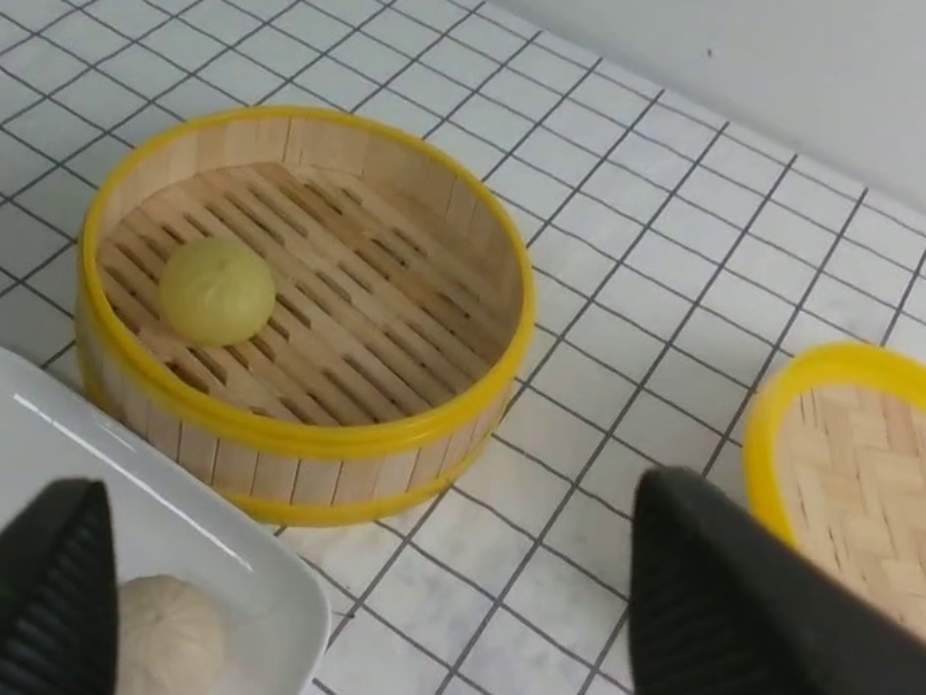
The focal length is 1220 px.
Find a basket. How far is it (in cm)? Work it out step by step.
Location: (328, 418)
Edges: (116, 169), (488, 434)
Apparent size = √((488 - 116)² + (434 - 169)²) = 457 px
Actual size ≈ 22.4 cm
Depth = focal length × actual size / apparent size = 1220 × 22.4 / 457 = 59.8 cm
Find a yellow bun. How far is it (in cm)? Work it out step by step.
Location: (215, 284)
Edges: (160, 292), (274, 292)
Apparent size = 274 - 160 = 114 px
Actual size ≈ 5.4 cm
Depth = focal length × actual size / apparent size = 1220 × 5.4 / 114 = 57.8 cm
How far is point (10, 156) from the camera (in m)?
0.701
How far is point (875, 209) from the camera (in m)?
0.778
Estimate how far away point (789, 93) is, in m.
0.797
